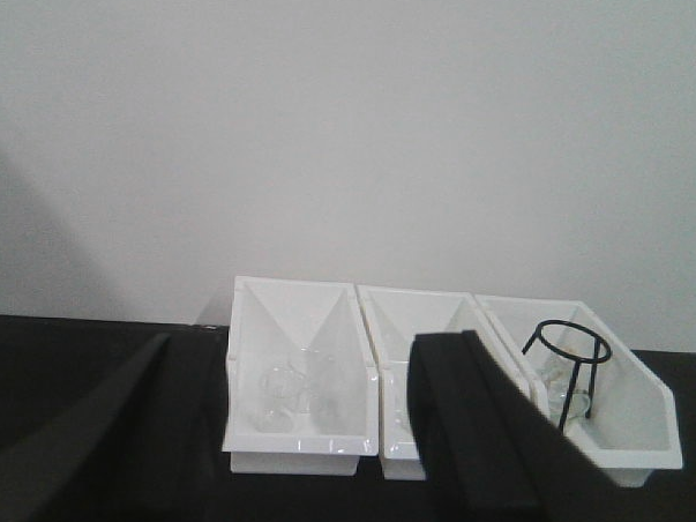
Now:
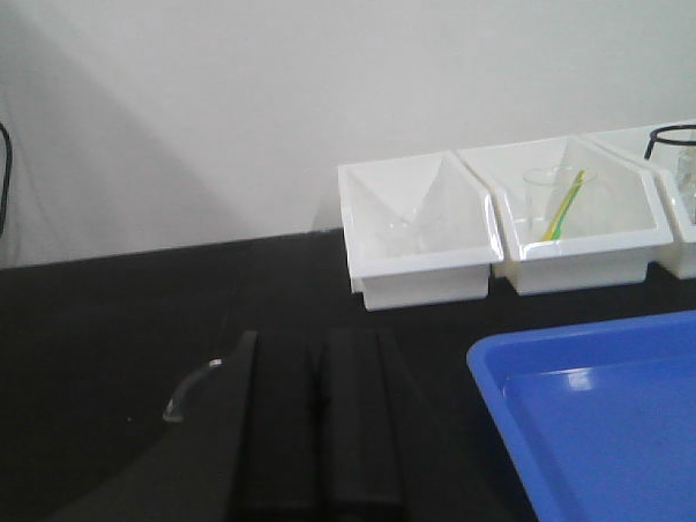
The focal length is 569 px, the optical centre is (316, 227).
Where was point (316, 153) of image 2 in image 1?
[218, 250]
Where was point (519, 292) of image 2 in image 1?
[386, 476]
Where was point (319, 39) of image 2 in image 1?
[243, 143]
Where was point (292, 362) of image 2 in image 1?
on the gripper
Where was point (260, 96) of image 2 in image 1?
[168, 184]
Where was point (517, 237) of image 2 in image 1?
[394, 432]
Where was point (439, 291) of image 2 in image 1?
[308, 465]
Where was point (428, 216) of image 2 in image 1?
[317, 349]
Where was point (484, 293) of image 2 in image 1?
[352, 472]
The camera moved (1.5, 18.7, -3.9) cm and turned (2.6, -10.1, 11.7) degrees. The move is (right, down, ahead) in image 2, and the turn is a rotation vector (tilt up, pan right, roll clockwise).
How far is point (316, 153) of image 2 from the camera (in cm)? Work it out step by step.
In image 1: (218, 250)
Lens distortion: small
Corrected for the turn = (218, 250) rotated by (-2.6, 10.1, -11.7) degrees = (328, 284)
Parallax in y = 284 - 153 = 131 px
Pixels from centre = 284 - 227 = 57 px
Depth = (focal length * move down - pixels from centre * move ahead) / parallax = (569 * 18.7 - 57 * (-3.9)) / 131 = (10640.3 - (-222.3)) / 131 = 10862.6 / 131 = 82.9 cm
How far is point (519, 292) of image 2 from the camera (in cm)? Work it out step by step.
In image 1: (386, 476)
Lens distortion: small
Corrected for the turn = (386, 476) rotated by (-2.6, 10.1, -11.7) degrees = (549, 488)
Parallax in y = 488 - 292 = 196 px
Pixels from centre = 488 - 227 = 261 px
Depth = (focal length * move down - pixels from centre * move ahead) / parallax = (569 * 18.7 - 261 * (-3.9)) / 196 = (10640.3 - (-1017.9)) / 196 = 11658.2 / 196 = 59.5 cm
